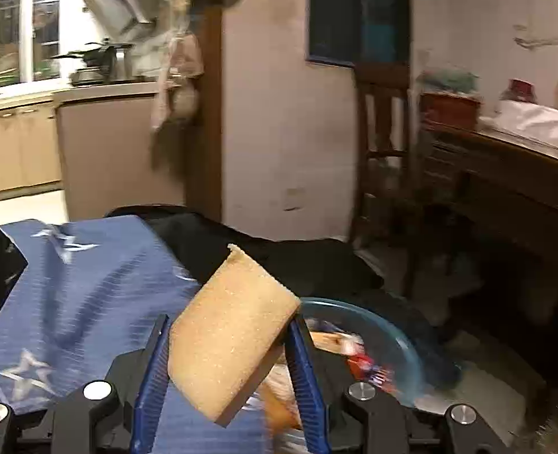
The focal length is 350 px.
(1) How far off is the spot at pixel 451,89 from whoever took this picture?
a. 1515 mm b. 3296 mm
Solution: a
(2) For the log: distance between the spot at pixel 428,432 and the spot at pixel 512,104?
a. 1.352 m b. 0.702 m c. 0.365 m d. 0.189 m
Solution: a
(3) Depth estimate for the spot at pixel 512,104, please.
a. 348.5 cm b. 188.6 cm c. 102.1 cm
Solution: c
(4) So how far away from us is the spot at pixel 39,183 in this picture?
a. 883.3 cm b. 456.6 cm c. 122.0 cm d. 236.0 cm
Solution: d
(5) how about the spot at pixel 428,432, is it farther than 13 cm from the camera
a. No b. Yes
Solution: a
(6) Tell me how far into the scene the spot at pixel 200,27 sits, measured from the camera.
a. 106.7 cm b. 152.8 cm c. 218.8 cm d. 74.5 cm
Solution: a
